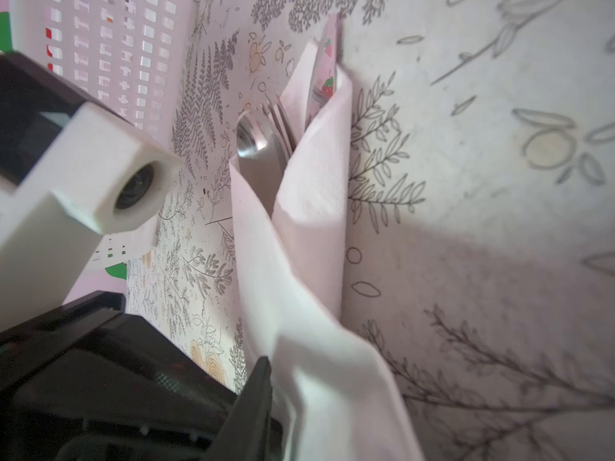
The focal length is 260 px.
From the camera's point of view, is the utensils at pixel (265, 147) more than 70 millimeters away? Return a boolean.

True

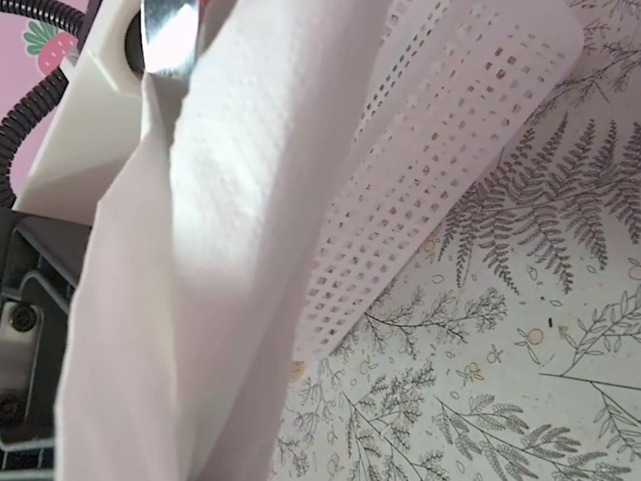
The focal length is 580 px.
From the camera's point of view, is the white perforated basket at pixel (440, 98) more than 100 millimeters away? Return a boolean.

True

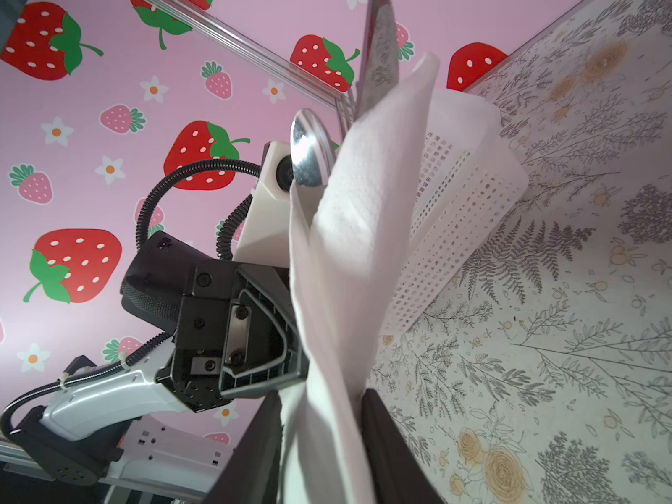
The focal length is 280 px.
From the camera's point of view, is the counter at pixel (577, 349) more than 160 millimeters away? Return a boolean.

True

